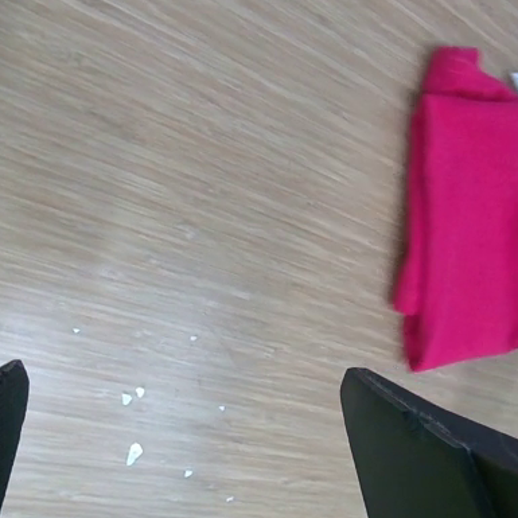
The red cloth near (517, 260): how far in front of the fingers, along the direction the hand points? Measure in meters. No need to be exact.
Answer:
0.24
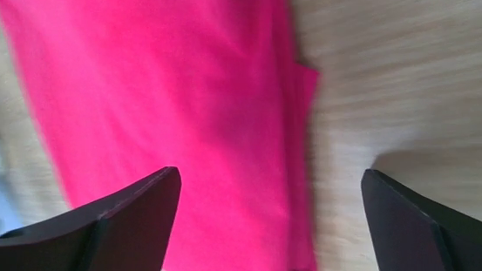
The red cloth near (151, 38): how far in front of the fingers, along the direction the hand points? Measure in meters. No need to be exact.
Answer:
0.06
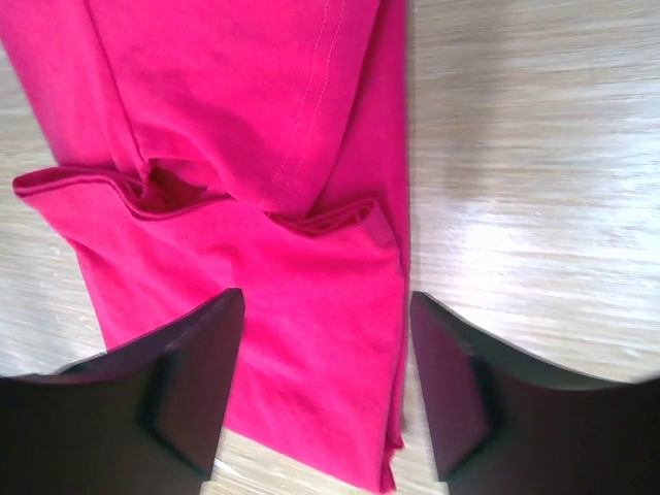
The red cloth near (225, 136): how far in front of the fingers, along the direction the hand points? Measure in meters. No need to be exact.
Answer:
0.08
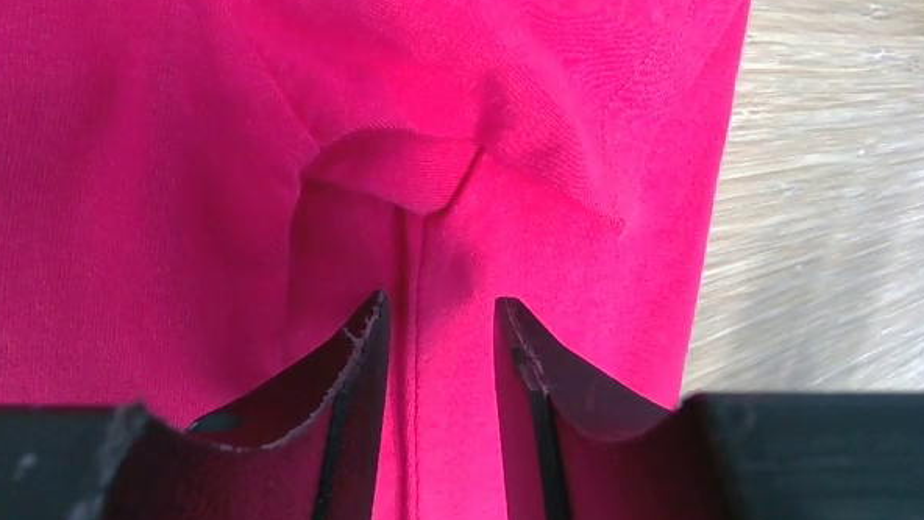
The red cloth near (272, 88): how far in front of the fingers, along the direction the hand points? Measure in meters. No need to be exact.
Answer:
0.02
